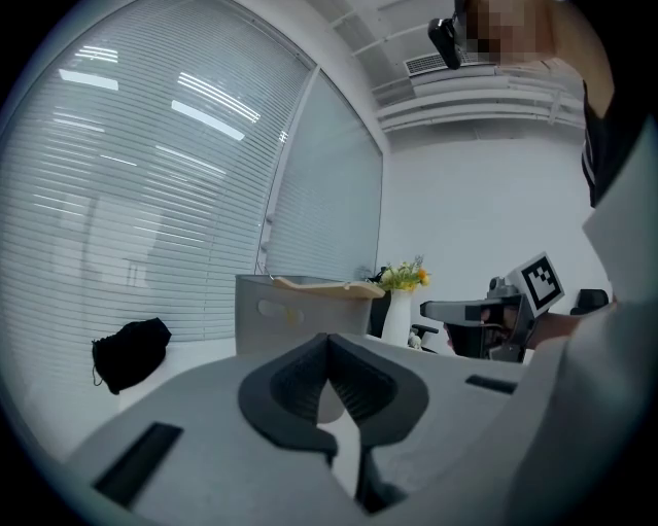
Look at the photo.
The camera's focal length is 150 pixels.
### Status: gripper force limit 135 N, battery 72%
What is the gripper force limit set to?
The gripper force limit is set to 135 N.

### dist the container seen at (268, 315) to point (245, 287)? Roughly is fine.
distance from the container seen at (268, 315) to point (245, 287) is roughly 6 centimeters

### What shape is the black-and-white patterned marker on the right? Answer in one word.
Square

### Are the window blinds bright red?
No, the blinds are a pale whitish grey.

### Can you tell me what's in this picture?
A fisheye view over a gripper's dark jaws shows a grey bin, a white vase of flowers, a black drawstring pouch and another device with a patterned marker, in a white room with window blinds, with part of a person at the upper right.

